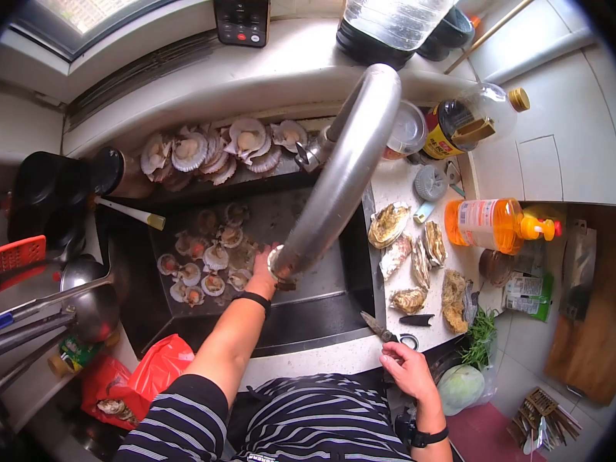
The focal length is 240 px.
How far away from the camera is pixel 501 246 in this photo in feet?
1.105

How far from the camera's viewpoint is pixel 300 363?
467mm

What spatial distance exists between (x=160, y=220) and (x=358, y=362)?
1.778 ft

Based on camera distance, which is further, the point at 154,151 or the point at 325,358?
the point at 325,358

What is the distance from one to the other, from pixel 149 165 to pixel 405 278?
1.814 ft

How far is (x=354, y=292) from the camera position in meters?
0.677

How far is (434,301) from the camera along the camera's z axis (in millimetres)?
490

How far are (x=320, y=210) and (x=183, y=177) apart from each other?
359 mm

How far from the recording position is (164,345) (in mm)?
421

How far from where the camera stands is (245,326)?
1.138 ft

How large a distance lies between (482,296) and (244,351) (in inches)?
24.24

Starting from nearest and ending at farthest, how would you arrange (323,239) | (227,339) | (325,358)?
(323,239)
(227,339)
(325,358)

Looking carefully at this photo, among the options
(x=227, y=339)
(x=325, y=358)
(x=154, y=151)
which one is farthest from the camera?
(x=325, y=358)

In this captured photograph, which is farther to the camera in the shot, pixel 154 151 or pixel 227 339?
pixel 154 151

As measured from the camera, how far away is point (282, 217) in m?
0.674

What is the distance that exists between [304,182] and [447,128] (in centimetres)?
43.5

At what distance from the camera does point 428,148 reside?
42.1 cm

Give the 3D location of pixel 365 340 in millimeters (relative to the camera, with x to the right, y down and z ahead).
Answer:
(134, 246, 481)

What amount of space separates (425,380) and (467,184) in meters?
0.433

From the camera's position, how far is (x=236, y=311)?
357 millimetres

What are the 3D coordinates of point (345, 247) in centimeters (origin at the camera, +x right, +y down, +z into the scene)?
(10.7, 4.5, 66.4)

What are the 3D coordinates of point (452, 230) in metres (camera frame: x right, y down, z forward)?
(0.330, -0.005, 0.467)
